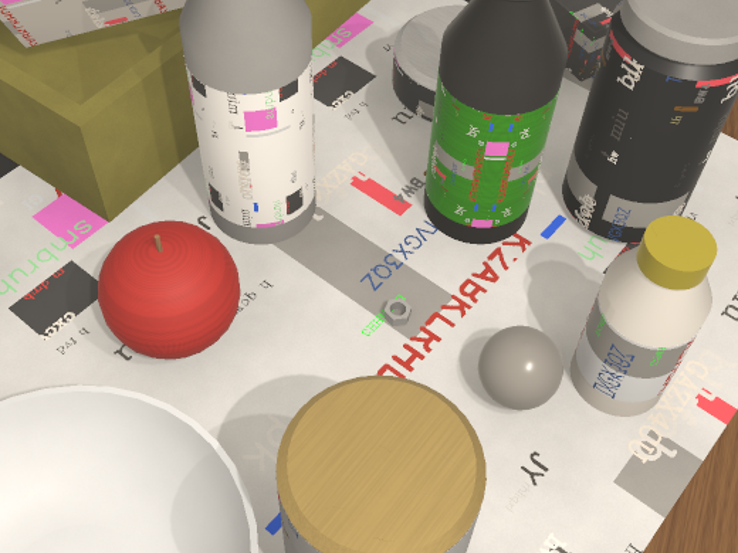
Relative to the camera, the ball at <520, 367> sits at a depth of 43 cm.
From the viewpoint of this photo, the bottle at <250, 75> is 42 cm away.
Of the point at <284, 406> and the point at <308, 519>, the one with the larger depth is the point at <284, 406>.
